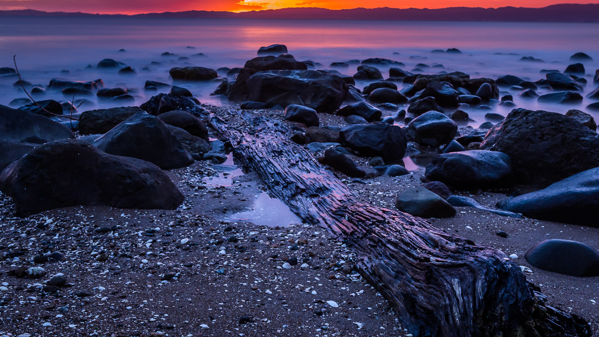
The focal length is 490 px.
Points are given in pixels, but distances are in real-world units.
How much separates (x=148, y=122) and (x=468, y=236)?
156 inches

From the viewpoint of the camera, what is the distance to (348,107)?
10202 millimetres

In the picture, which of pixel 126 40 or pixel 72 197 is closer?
pixel 72 197

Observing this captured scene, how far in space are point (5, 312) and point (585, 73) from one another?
83.3ft

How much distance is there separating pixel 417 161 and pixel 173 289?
5031mm

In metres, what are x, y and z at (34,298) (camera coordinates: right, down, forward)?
(-1.63, 0.80, 3.03)

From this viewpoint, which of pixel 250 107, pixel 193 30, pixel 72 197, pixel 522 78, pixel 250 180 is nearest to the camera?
pixel 72 197

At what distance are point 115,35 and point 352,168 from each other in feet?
180

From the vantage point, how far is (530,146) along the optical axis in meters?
5.94

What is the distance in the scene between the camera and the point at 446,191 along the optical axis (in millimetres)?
5393

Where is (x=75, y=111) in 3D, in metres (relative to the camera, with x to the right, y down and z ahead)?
(-5.14, -1.31, 11.35)

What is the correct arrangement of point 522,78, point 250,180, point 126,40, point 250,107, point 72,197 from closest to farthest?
point 72,197
point 250,180
point 250,107
point 522,78
point 126,40

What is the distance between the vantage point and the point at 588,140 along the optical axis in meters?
5.84

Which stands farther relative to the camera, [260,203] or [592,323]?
[260,203]

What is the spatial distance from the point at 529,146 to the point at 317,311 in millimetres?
4140

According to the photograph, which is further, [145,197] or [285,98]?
[285,98]

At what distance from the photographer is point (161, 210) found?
461 centimetres

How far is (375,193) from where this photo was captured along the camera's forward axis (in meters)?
5.43

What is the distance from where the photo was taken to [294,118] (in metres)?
9.07

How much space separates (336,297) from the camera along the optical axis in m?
3.20

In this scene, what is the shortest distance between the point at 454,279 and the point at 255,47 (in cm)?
3509

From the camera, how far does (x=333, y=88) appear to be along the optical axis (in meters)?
10.5

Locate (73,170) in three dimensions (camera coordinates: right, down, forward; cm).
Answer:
(-205, 2, 448)
